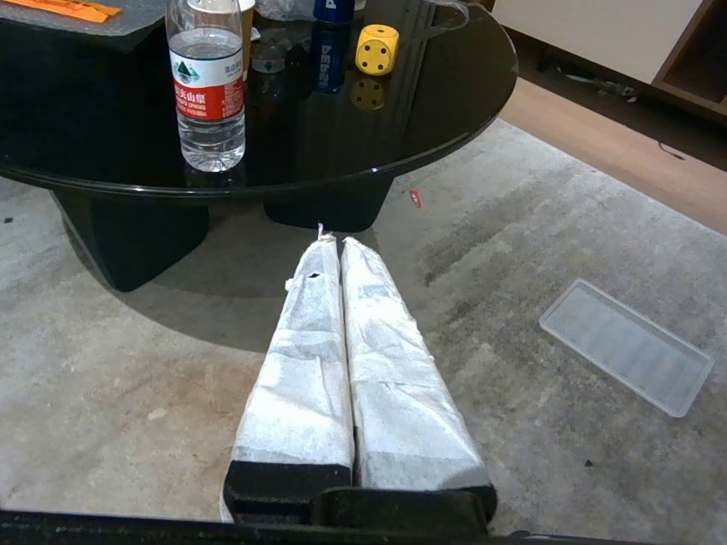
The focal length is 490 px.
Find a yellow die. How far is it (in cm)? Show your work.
Position in the image: (376, 49)
Edges: (357, 45), (397, 53)
Span in pixels = sqrt((397 - 357)^2 + (53 - 45)^2) = 41 px
Actual span: about 5.3 cm
Depth = focal length * actual span / span in pixels = 490 * 5.3 / 41 = 63.3 cm
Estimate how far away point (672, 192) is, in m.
1.263
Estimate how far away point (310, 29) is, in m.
0.752
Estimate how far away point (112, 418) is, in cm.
76.7
